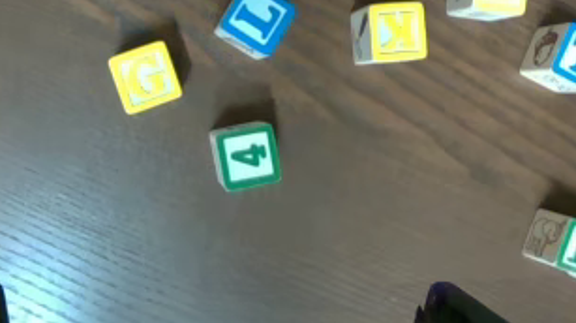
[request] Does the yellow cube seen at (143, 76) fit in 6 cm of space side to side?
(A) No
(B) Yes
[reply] (B) Yes
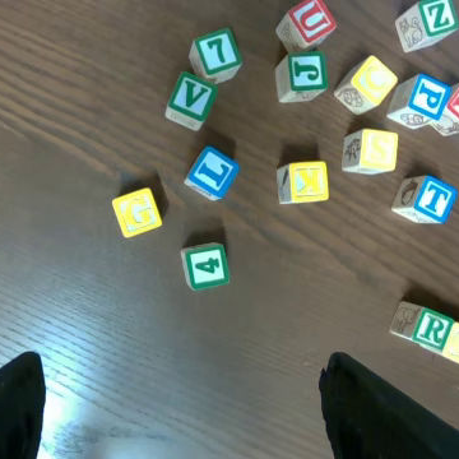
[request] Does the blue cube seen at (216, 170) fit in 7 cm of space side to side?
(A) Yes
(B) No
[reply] (A) Yes
